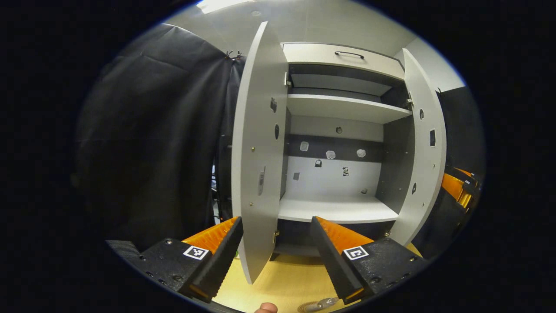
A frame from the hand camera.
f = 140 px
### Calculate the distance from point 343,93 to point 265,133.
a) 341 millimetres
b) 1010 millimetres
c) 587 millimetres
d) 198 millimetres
c) 587 millimetres

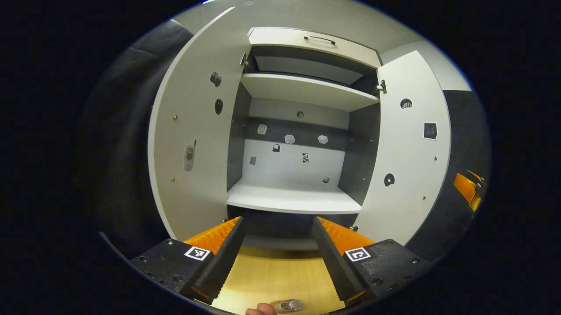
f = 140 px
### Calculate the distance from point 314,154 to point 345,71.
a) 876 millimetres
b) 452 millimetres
b) 452 millimetres

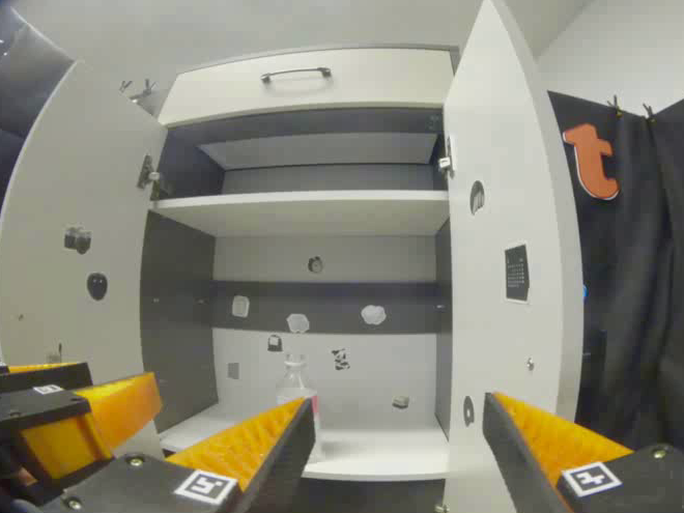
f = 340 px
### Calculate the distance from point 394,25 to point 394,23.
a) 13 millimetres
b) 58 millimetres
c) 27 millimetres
a) 13 millimetres

